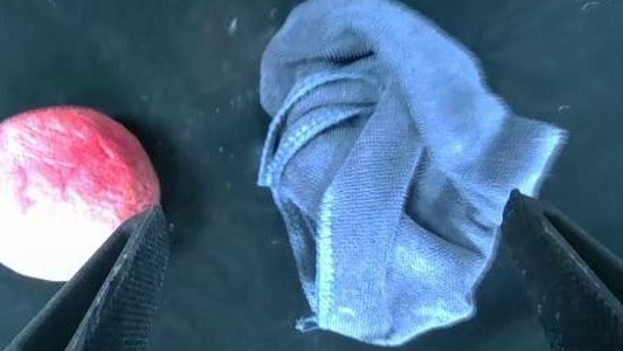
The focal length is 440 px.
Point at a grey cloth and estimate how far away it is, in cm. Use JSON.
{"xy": [400, 152], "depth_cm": 15.8}
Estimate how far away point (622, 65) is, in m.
0.213
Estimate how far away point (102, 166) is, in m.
0.155
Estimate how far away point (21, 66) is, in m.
0.191
